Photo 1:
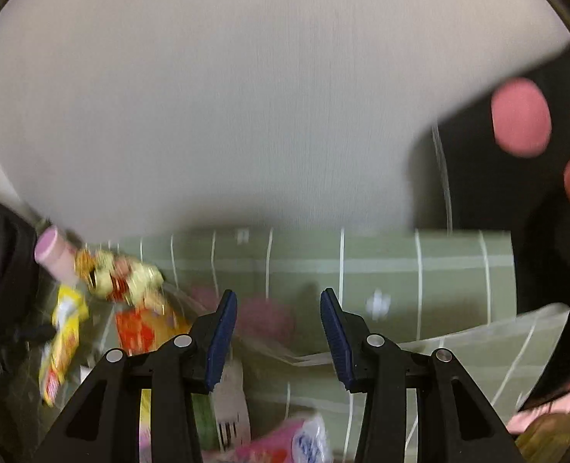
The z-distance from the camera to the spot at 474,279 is 0.11 m.
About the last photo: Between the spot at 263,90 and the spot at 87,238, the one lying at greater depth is the spot at 87,238.
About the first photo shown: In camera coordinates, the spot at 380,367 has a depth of 0.06 m.
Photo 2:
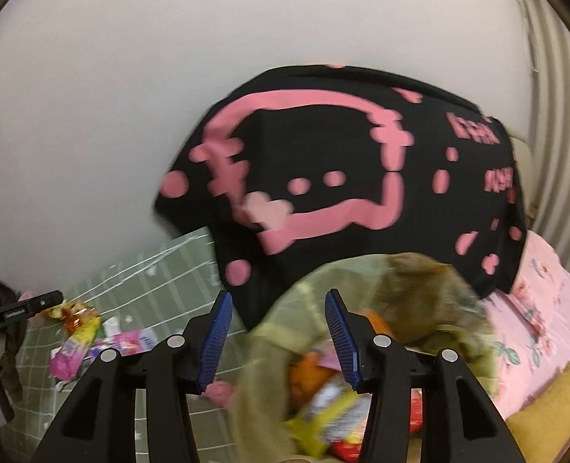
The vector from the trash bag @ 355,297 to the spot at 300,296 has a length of 0.06 m.
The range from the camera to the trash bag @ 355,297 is 0.22 m.
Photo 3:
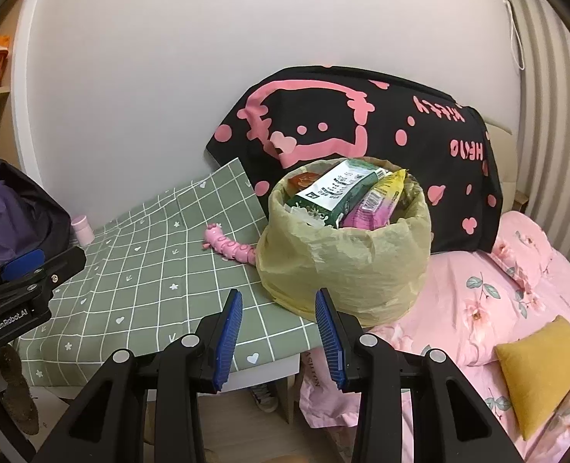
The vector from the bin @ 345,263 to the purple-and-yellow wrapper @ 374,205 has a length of 0.09 m.
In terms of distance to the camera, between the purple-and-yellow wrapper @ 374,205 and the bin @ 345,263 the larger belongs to the purple-and-yellow wrapper.
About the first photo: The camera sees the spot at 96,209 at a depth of 0.19 m.
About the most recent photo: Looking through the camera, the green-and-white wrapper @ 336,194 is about 0.29 m away.
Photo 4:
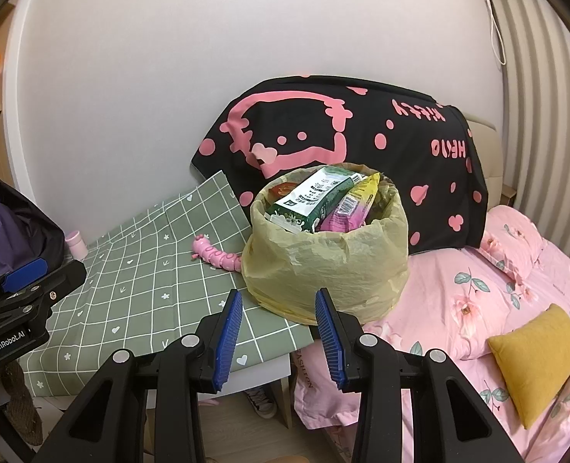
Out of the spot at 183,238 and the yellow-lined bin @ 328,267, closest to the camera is the yellow-lined bin @ 328,267.
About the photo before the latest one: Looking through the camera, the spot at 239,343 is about 0.27 m away.
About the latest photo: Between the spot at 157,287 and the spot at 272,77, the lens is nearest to the spot at 157,287.
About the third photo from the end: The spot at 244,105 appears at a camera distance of 0.27 m.
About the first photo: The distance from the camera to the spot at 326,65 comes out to 0.09 m.
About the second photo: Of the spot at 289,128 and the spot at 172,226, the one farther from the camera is the spot at 172,226.
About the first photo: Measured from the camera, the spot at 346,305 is 0.13 m away.
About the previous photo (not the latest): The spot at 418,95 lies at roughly 0.56 m from the camera.
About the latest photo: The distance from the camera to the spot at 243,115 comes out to 0.49 m.
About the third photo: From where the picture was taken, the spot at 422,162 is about 0.55 m away.
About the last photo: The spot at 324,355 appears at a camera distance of 0.40 m.
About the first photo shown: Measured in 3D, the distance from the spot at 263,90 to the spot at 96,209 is 0.21 m.
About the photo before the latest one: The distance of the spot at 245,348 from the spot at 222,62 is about 0.57 m.
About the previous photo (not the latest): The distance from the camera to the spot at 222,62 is 0.43 m.
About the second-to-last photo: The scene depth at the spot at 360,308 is 0.25 m.
